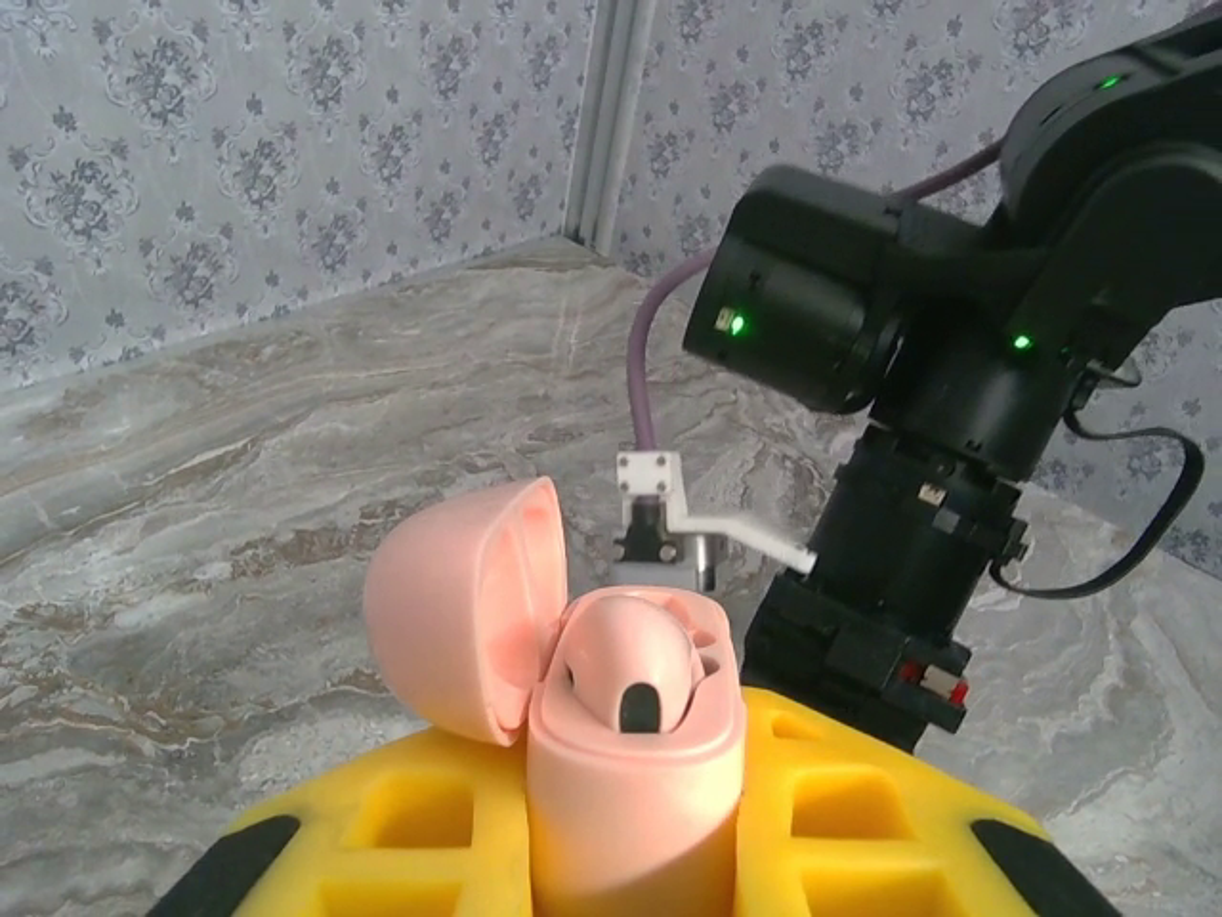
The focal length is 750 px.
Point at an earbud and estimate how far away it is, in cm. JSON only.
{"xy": [631, 658], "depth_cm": 5.9}
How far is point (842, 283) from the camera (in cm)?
21.2
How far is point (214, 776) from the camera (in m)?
0.304
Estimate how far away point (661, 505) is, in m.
0.240
